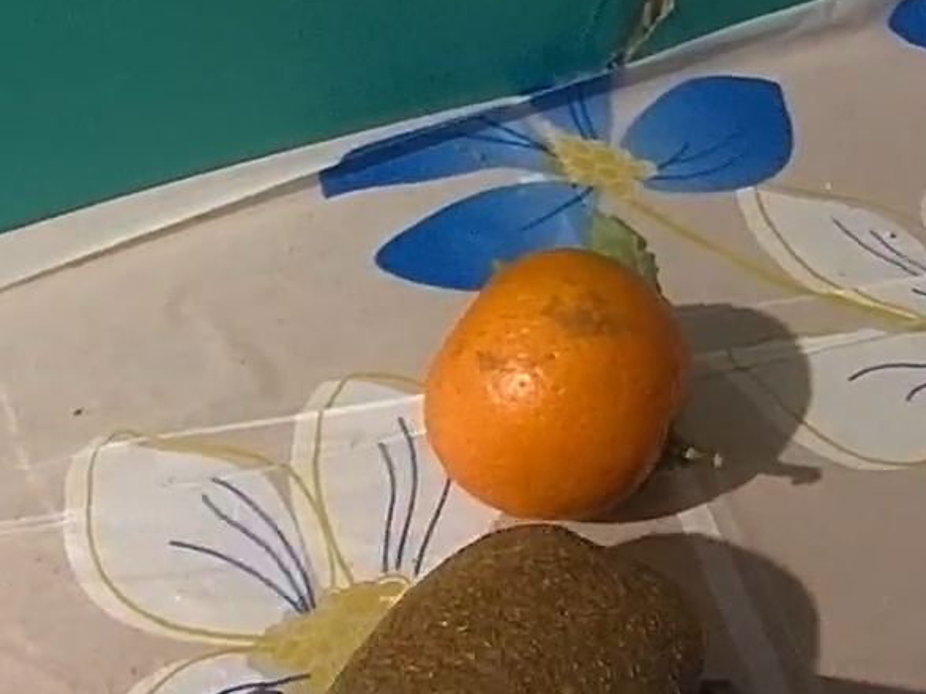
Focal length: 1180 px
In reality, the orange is 3.5 cm wide.
